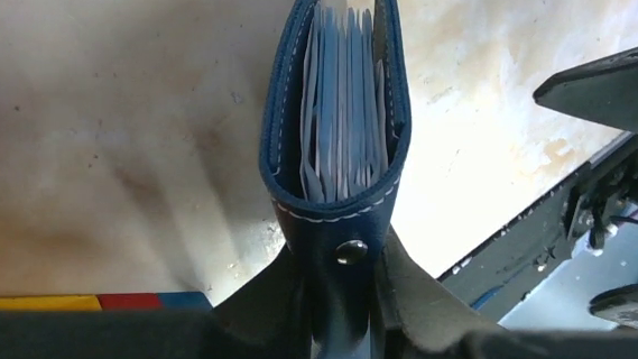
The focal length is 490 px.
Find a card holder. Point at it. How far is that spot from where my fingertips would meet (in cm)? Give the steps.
Where the fingertips would meet: pixel (345, 230), depth: about 14.9 cm
Card holder: pixel (335, 228), depth: about 8.5 cm
Forward = object depth - fingertip depth = 8.5 - 14.9 = -6.4 cm
Right of the fingertips: about -0.2 cm
Down from the fingertips: about -0.9 cm
Straight-line distance = sqrt(forward^2 + right^2 + down^2) = sqrt((-6.4)^2 + (-0.2)^2 + (-0.9)^2) = 6.5 cm
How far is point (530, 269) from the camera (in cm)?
39.6
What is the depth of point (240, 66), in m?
0.142
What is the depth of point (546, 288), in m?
0.449
